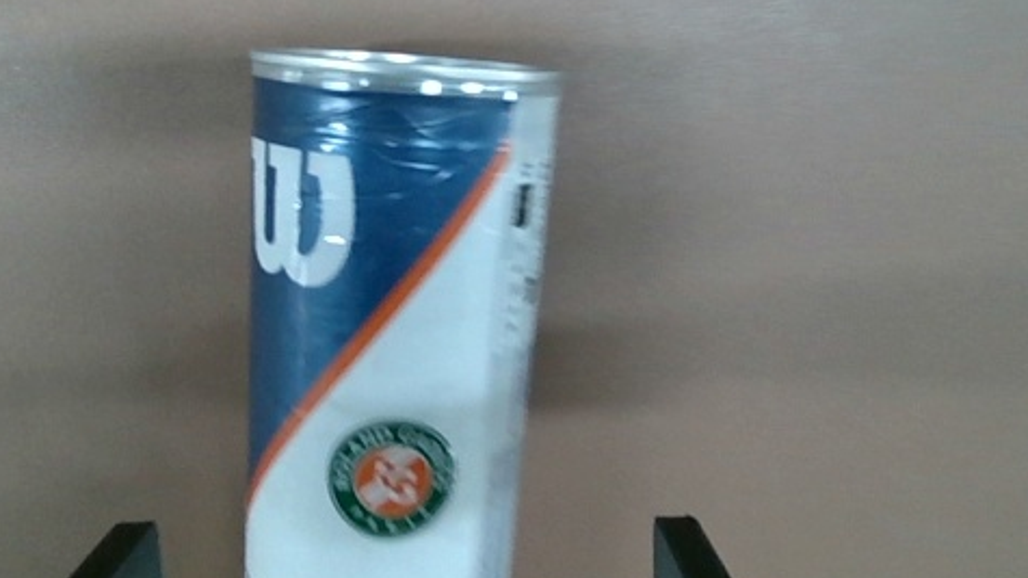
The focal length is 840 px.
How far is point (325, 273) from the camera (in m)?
0.181
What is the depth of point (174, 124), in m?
0.247
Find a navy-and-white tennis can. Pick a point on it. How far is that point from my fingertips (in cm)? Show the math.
Where the fingertips would meet: pixel (409, 533), depth ≈ 16.4 cm
Navy-and-white tennis can: pixel (399, 165), depth ≈ 17.4 cm
Ahead = object depth - fingertip depth = 17.4 - 16.4 = 1.0 cm
Right of the fingertips ≈ -0.3 cm
Down from the fingertips ≈ -7.3 cm
Distance = √(ahead² + right² + down²) = √(1.0² + (-0.3)² + (-7.3)²) = 7.4 cm
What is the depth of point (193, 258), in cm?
25.6
